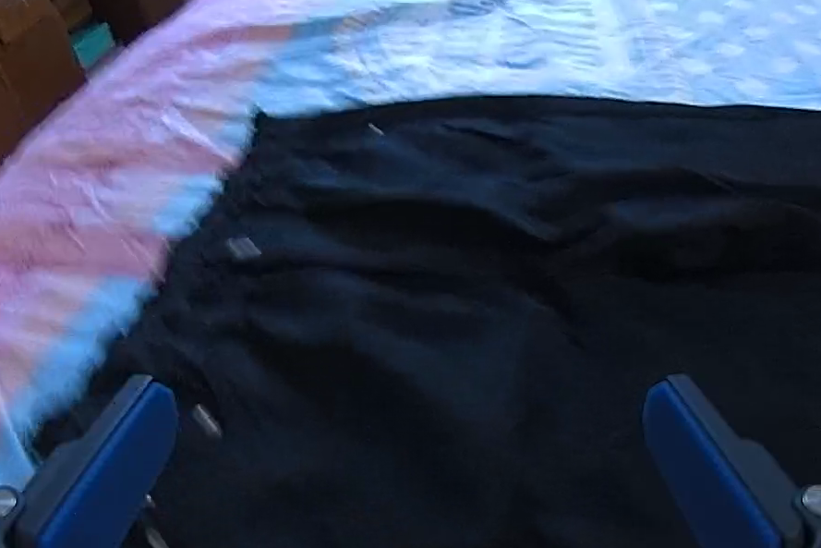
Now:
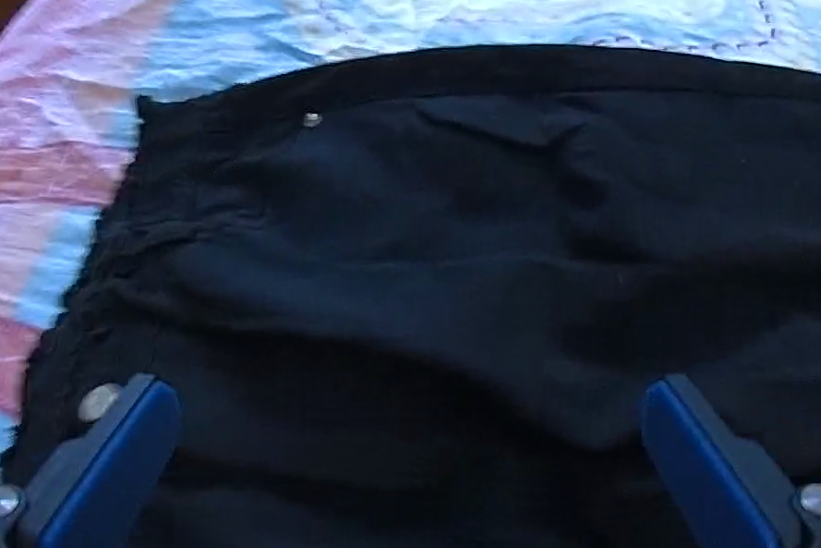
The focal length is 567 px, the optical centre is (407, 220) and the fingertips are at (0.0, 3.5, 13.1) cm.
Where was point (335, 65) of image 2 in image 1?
[390, 102]
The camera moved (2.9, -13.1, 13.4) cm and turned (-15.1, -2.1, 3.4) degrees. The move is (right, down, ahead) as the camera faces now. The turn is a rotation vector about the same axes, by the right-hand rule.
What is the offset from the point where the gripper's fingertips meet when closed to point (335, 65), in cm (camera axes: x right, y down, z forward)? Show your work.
Same point in image 1: (390, 102)
Lens distortion: small
With the camera's turn undone = (390, 102) rotated by (15.1, 2.1, -3.4) degrees = (398, -66)
Shift in y = -66 - 65 = -131 px
Pixels from centre = -66 - 220 = -286 px
Depth = (focal length × move down - pixels from centre × move ahead) / shift = (567 × (-13.1) - (-286) × 13.4) / (-131) = (-7427.7 - (-3832.4)) / (-131) = -3595.3 / (-131) = 27.4 cm
Right of the camera ≈ -3.6 cm
Down from the camera ≈ -7.8 cm
From the fingertips = (right, down, depth) - fingertips = (-3.6, -7.8, 27.4) - (0.0, 3.5, 13.1) = (-3.6, -11.3, 14.3) cm
Between the fingers? no
